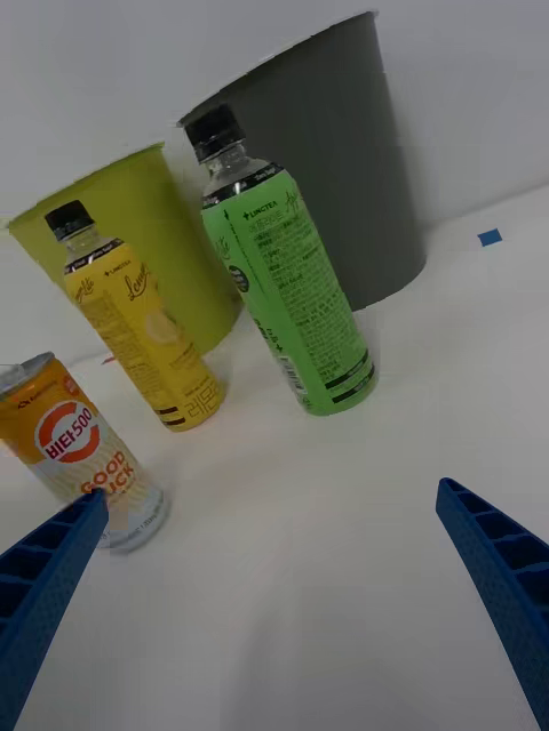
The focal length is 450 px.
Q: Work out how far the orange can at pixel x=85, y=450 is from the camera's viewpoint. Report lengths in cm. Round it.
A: roughly 26 cm
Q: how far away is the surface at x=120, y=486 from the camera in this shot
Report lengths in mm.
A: roughly 279 mm
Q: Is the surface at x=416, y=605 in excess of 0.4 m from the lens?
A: nope
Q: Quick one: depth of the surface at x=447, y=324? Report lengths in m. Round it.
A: roughly 0.35 m
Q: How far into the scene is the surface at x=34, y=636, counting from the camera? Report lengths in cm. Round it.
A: roughly 10 cm
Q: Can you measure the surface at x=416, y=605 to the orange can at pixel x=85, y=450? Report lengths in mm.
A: roughly 194 mm
